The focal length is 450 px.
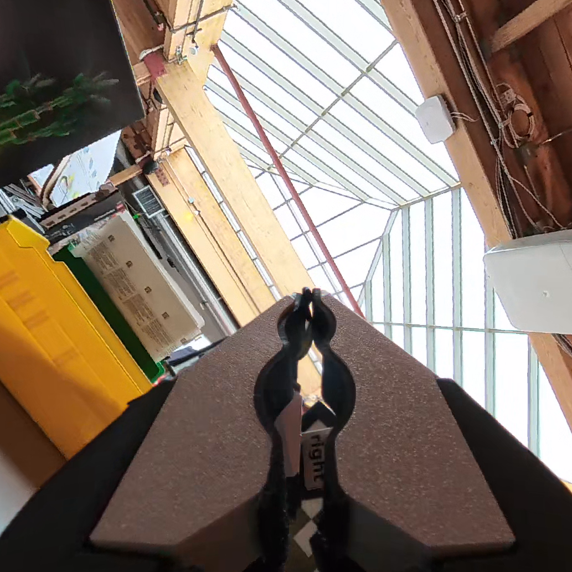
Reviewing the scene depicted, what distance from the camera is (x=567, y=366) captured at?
2.77 metres

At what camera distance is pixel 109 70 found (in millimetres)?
423

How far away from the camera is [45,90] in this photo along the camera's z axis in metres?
0.40

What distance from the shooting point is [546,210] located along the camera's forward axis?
2.67 metres

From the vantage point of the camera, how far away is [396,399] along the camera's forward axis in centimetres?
8.7

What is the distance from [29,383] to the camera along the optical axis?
1.519 feet

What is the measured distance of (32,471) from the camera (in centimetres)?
38.8

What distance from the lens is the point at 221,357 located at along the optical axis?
0.336 feet

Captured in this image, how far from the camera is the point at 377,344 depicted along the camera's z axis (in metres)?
0.10
